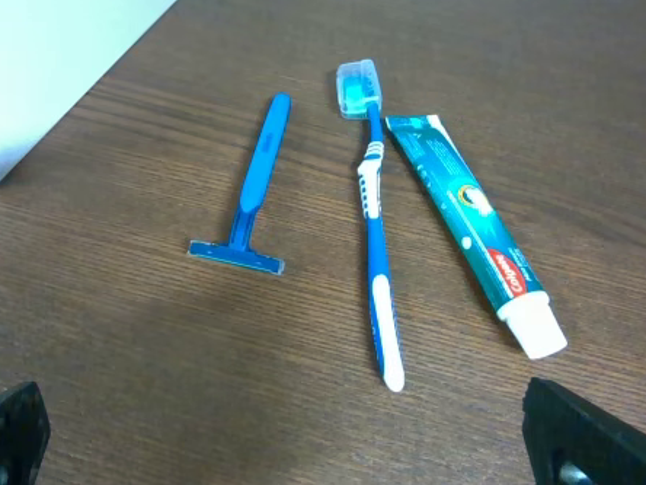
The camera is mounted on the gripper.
Q1. How far does point (x=521, y=396) lie from the point of view of this shot? Tell me briefly.
A1. Maybe 20.5 cm.

Q2. For this image, determine the depth of point (x=197, y=235). Tell me briefly.
A2. About 22.0 cm from the camera.

Q3. Give the depth of point (x=140, y=105) relative to the camera. Answer in a sentence.
A3. The depth is 25.8 cm.

Q4. What is the depth value of point (x=147, y=216)? Answer in a sentence.
A4. Point (x=147, y=216) sits about 22.0 cm away.

Q5. How far away does point (x=303, y=64) sit from the point where this was shot? Answer in a sentence.
A5. That's 29.8 cm.

Q6. point (x=368, y=405) vs point (x=118, y=89), which is further away
Answer in a sentence.
A6. It's point (x=118, y=89).

Q7. Estimate, in the real 3D scene, the distance from point (x=521, y=396) to point (x=368, y=405). Tell me briefly.
A7. About 6.5 cm apart.

